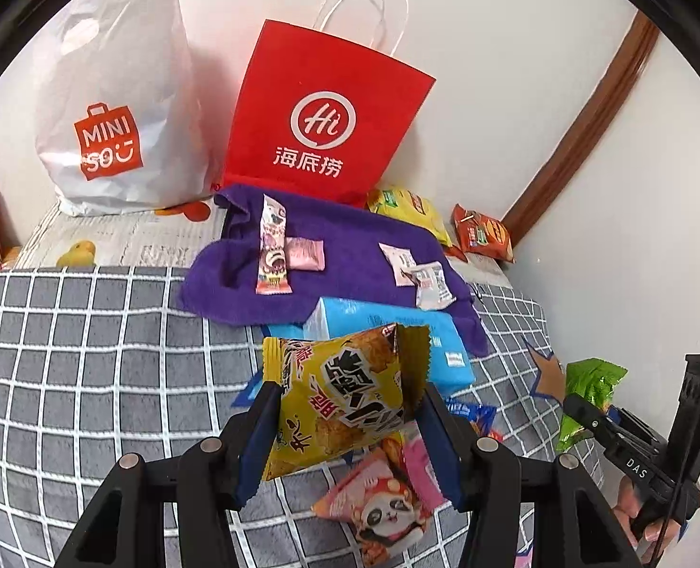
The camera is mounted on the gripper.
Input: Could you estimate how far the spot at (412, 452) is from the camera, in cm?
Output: 19.4 cm
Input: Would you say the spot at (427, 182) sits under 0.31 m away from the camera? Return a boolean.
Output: False
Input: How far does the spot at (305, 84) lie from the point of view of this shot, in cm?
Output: 29.3 cm
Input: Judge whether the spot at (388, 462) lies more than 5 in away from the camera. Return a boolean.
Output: True
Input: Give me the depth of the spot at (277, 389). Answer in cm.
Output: 9.6 cm
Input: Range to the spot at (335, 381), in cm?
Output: 9.2 cm
